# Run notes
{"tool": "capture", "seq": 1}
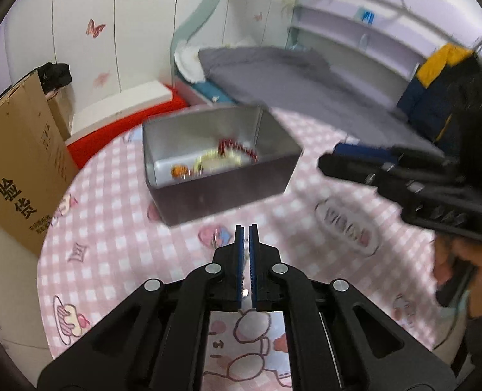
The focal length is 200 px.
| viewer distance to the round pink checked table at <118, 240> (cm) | 16.9 |
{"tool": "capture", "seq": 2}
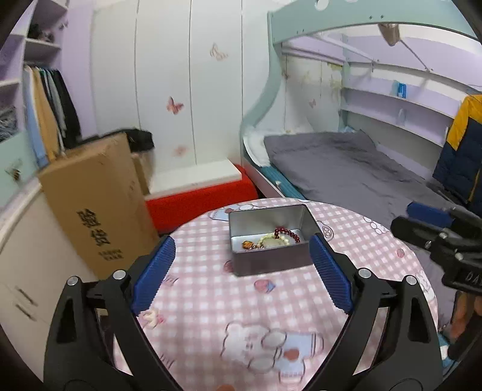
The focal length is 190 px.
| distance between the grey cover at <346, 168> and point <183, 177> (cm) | 110.0 |
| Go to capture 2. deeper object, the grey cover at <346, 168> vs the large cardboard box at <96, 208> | grey cover |
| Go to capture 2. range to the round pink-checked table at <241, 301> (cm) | 23.8 |
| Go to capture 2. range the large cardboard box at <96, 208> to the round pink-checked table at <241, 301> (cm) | 73.9 |
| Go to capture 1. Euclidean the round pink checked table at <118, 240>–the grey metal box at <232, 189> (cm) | 12.9 |
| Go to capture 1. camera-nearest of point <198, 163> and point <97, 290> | point <97, 290> |
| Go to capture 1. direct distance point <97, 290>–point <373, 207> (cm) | 34.3 |
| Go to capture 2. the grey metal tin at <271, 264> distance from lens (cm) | 26.9 |
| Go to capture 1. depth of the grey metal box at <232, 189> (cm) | 17.5 |
